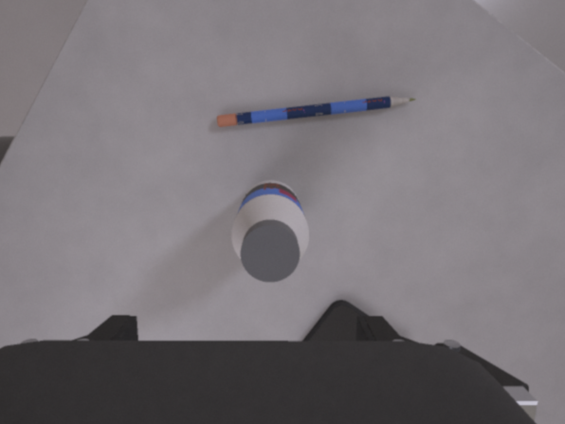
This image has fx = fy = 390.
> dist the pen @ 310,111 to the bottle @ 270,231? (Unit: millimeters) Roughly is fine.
124 mm.
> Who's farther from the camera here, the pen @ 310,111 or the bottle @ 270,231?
The pen.
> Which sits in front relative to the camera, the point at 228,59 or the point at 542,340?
The point at 228,59.
